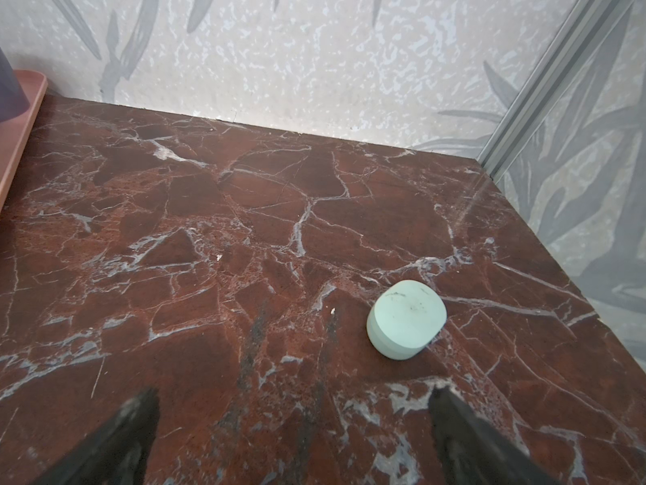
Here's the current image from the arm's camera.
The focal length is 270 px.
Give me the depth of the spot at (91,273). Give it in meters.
0.183
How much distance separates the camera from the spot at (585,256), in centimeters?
35.3
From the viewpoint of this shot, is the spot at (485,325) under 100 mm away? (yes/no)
No
